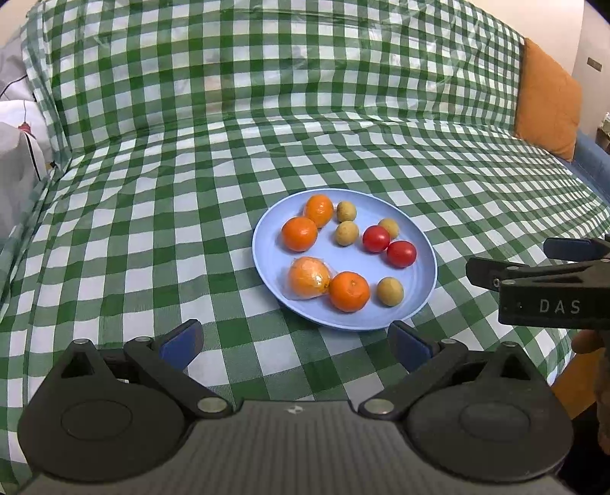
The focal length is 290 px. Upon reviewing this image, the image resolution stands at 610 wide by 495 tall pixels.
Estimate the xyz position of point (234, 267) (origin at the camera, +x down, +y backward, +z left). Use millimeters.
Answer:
(14, -302, 68)

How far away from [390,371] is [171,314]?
211 mm

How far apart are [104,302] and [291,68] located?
557 mm

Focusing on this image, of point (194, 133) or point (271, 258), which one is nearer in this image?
point (271, 258)

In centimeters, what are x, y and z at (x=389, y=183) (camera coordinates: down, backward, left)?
(-11.5, -43.5, -15.0)

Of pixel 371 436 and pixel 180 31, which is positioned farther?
pixel 180 31

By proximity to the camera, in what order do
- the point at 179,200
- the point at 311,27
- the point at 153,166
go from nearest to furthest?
the point at 179,200, the point at 153,166, the point at 311,27

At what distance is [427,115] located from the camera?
66.4cm

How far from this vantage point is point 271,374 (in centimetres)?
22.2

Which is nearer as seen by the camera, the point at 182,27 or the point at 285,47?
the point at 182,27

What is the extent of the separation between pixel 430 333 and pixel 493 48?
98.3 cm

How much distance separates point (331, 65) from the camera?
53.2cm

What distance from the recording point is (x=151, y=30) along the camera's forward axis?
14.30 inches

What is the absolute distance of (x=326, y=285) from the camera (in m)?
0.264

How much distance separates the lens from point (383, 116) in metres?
0.628

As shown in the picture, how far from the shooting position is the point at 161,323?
245 millimetres

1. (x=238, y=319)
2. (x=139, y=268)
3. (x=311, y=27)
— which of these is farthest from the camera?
(x=311, y=27)

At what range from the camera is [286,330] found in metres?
0.252

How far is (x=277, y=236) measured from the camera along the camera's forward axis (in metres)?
0.323

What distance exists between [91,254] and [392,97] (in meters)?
0.724

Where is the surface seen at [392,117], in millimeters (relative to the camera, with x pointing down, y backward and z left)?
(-352, -639, -244)

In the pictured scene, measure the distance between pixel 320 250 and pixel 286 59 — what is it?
1.476 feet

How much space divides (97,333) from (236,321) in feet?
0.478
